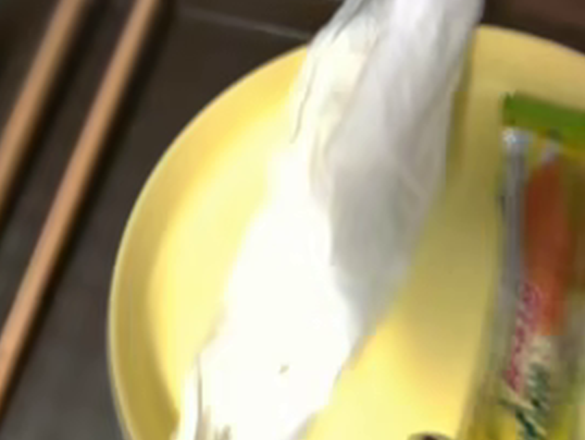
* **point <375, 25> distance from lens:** 0.219 m
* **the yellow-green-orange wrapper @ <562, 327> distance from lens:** 0.215 m
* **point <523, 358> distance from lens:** 0.213 m
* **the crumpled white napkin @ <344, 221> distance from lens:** 0.223 m
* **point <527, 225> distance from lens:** 0.227 m
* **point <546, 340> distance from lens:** 0.214 m
